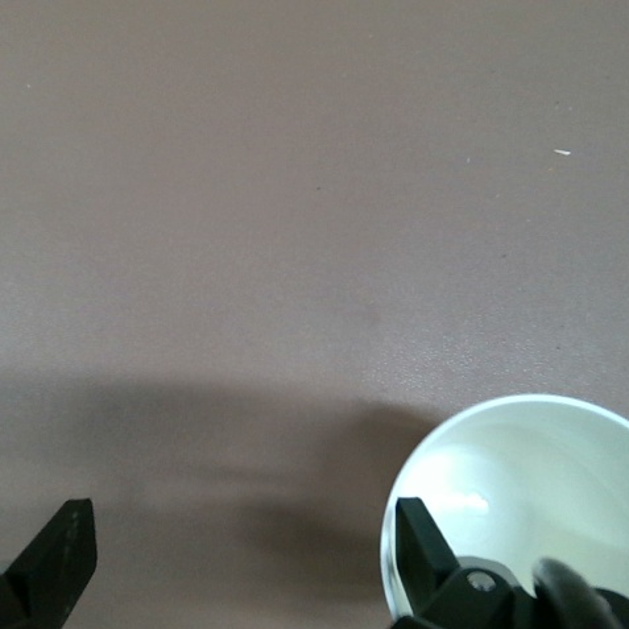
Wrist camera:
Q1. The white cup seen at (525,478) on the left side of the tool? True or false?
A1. False

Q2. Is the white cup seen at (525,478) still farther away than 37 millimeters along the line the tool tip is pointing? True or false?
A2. False

